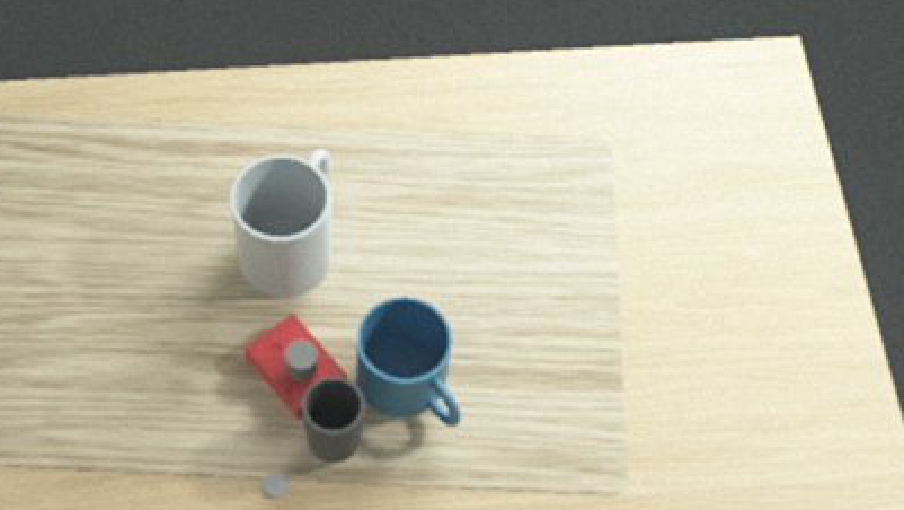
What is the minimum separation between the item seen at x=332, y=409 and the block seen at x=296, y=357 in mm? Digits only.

8

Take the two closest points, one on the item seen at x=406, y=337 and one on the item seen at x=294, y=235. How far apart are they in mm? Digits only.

77

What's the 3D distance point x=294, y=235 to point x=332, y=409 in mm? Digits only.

155

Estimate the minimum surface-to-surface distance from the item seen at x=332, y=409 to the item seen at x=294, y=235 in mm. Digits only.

117

